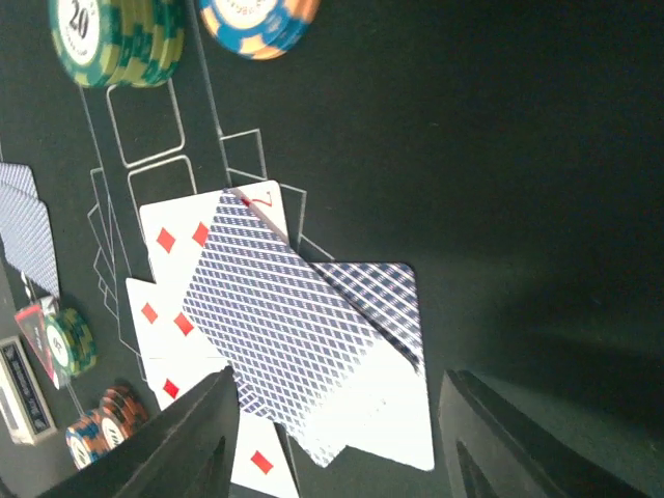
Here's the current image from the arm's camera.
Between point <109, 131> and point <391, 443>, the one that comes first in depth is point <391, 443>.
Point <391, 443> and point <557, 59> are 10.9 cm apart.
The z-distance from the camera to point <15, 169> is 25.0 cm.
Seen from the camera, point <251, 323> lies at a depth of 14.9 cm.
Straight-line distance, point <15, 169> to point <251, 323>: 21.0 cm.
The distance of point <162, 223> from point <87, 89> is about 7.2 cm.
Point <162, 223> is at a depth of 16.8 cm.
